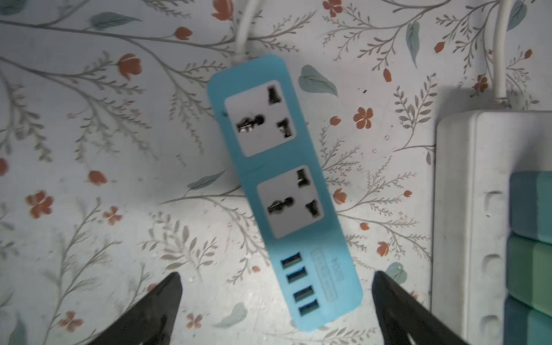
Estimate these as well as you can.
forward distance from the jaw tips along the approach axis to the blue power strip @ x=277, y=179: 1.6 inches.
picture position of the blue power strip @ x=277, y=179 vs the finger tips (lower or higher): Higher.
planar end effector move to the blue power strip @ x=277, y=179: 0.1 inches to the right, 1.3 inches up.
